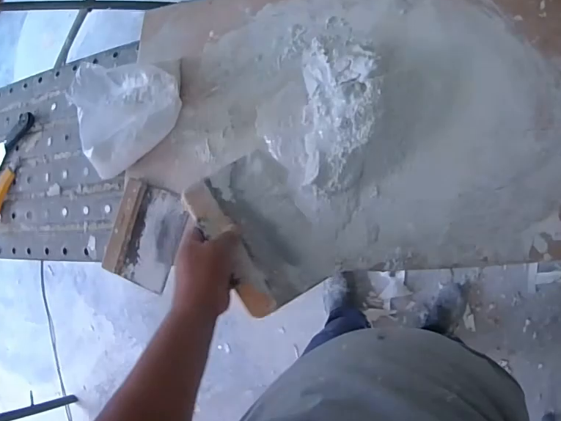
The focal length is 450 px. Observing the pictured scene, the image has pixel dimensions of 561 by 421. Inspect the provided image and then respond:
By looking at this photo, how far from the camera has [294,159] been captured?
0.585 m

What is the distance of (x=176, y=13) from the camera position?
2.246 ft

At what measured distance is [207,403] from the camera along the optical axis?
1548 mm

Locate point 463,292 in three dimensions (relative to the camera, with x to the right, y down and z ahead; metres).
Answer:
(0.550, 0.261, 1.278)

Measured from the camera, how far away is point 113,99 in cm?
66.6

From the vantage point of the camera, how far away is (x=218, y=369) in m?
1.539

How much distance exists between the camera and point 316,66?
57.9 cm

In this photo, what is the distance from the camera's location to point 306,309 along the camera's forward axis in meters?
1.436

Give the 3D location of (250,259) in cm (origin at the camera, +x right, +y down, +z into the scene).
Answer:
(-3.7, 6.1, 55.5)

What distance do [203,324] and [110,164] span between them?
31.1 cm

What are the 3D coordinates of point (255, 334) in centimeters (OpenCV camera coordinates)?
(-8.5, 42.5, 149.6)

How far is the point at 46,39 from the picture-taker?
6.422 feet

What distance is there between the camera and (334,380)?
0.363 m
